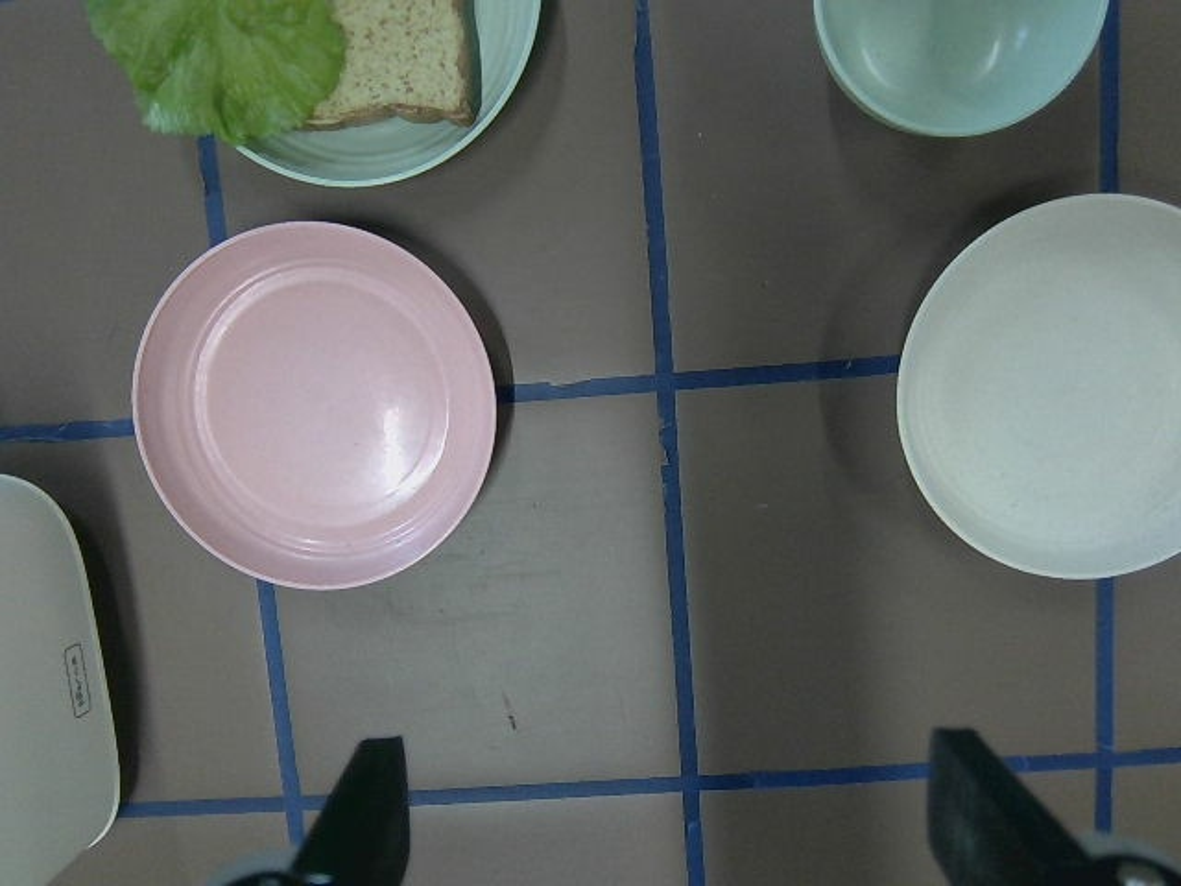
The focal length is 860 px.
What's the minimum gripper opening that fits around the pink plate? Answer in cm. Looks like 19.9 cm.
